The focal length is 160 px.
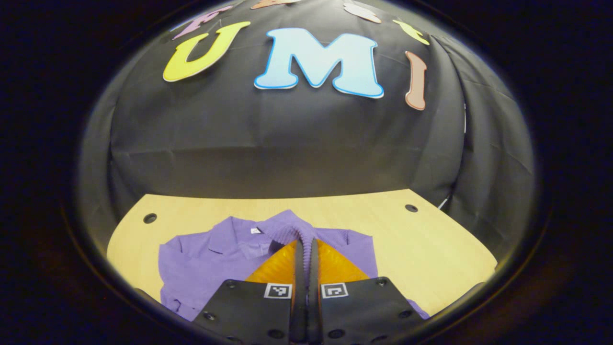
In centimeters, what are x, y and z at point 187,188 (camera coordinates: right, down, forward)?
(-37.3, 4.6, 37.5)

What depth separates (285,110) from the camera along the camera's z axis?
362 mm

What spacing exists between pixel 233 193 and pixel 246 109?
278 millimetres

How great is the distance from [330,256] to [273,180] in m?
0.365

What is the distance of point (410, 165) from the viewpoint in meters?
0.531

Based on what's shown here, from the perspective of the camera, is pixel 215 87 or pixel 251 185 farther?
pixel 251 185

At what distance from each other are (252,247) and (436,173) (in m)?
0.729

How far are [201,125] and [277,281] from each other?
0.413m

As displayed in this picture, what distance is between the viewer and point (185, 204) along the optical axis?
1.186ft

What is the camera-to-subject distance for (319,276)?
0.078 meters

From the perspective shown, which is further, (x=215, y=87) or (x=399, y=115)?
(x=399, y=115)

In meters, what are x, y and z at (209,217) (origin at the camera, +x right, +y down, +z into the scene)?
(-0.263, 0.128, 0.340)

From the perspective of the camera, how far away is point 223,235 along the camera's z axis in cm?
28.3

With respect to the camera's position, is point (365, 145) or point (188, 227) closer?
point (188, 227)

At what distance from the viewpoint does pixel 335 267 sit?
88mm

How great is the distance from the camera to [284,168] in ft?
1.441

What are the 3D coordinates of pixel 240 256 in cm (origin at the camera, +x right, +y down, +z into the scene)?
(-13.3, 18.5, 24.6)

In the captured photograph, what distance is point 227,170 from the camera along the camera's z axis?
0.390 meters

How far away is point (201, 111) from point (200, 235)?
0.346m

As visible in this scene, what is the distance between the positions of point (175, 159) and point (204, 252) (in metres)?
0.298

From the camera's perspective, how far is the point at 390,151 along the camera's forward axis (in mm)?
485
